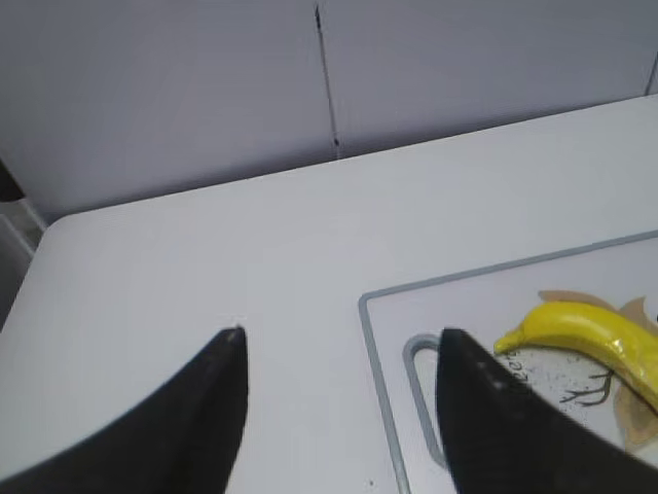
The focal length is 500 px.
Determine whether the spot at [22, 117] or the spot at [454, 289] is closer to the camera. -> Going with the spot at [454, 289].
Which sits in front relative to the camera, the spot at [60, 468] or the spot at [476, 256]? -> The spot at [60, 468] sits closer.
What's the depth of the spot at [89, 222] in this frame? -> The camera is 642 millimeters from the spot at [89, 222].
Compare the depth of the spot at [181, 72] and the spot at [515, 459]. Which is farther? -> The spot at [181, 72] is the more distant one.
